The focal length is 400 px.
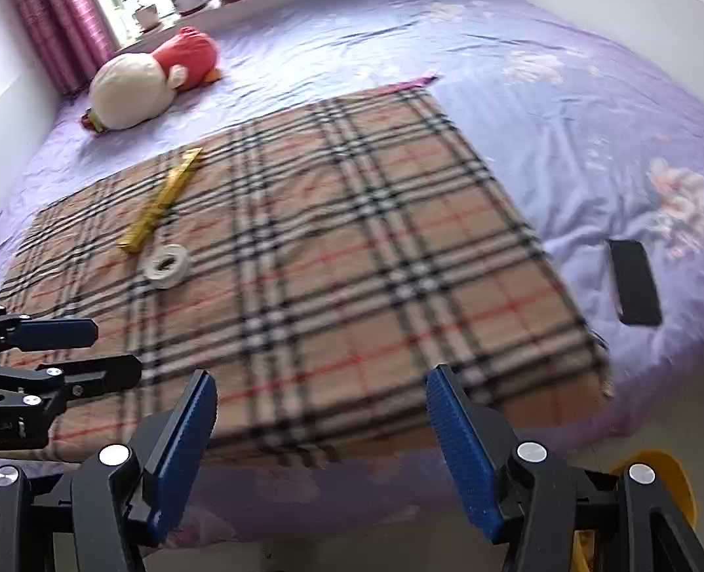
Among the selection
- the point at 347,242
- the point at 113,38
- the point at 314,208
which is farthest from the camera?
the point at 113,38

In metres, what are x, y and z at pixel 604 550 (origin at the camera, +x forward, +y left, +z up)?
(0.061, -0.056, -0.058)

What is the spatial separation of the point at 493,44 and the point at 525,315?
46.80 inches

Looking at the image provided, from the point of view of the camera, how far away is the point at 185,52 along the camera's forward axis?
1.116 metres

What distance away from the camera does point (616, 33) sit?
87.5cm

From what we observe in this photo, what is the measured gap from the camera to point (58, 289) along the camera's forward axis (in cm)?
34.1

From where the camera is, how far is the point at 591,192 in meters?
0.624

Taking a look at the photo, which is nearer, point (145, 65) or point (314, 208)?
point (314, 208)

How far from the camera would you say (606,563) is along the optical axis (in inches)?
2.24

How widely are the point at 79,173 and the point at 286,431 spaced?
4.041ft

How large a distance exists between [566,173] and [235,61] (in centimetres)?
124.2

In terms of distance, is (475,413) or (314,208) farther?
(314,208)

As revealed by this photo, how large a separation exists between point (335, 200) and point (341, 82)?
2.845ft

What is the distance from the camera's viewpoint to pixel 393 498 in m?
0.452

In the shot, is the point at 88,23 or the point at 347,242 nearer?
the point at 347,242

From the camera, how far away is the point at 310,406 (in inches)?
8.83

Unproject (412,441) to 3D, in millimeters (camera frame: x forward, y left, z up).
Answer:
(222, -36, -90)

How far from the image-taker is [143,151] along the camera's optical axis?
102.2cm

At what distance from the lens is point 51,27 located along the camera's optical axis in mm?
1144

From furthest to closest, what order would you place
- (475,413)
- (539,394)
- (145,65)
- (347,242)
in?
(145,65)
(347,242)
(539,394)
(475,413)

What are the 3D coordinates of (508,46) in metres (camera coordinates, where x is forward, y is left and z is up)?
(1.033, -0.506, 0.742)

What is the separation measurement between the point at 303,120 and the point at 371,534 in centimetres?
83.1

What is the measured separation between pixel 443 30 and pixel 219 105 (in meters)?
0.814
